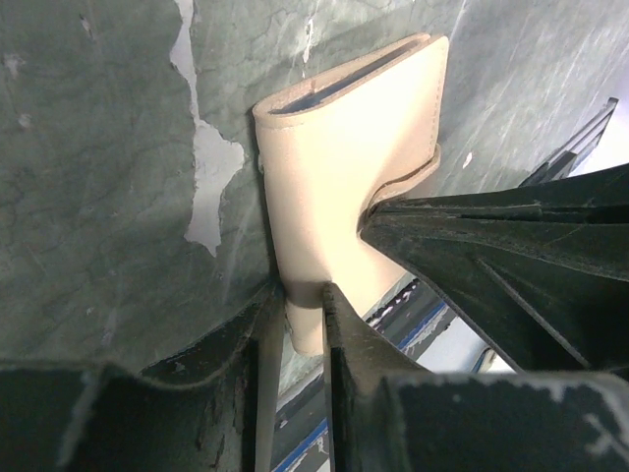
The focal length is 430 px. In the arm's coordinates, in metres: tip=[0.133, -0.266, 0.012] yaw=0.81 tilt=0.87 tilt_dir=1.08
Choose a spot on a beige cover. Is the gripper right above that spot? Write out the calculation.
Beige cover: pixel (346, 127)
Where the gripper would land: (302, 288)
Error right in the image ≈ 0.011 m
Error up in the image ≈ 0.058 m
Image right, in the arm's axes = (cos(yaw), sin(yaw)) = (cos(0.81), sin(0.81)) = (0.689, 0.724)
Image up, in the arm's axes = (-sin(yaw), cos(yaw)) = (-0.724, 0.689)
Move = error right * image right + error up * image up = 0.011 * (0.689, 0.724) + 0.058 * (-0.724, 0.689) = (-0.034, 0.048) m
New position = tip + move = (0.133, -0.266) + (-0.034, 0.048) = (0.099, -0.218) m
Distance to move = sqrt((-0.034)^2 + 0.048^2) = 0.059 m
Lined up (within 0.02 m)? 0.059 >= 0.02, so no
